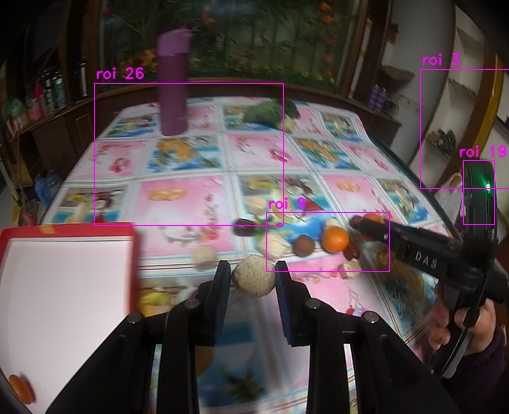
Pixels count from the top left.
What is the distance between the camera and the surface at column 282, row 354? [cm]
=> 13.6
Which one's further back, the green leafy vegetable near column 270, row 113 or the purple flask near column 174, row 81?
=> green leafy vegetable
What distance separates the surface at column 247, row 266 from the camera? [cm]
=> 11.5
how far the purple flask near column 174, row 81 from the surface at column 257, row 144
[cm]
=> 20.9
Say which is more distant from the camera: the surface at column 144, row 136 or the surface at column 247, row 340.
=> surface at column 144, row 136
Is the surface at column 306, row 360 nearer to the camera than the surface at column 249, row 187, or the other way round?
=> surface at column 306, row 360
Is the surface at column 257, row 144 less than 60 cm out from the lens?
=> Yes.
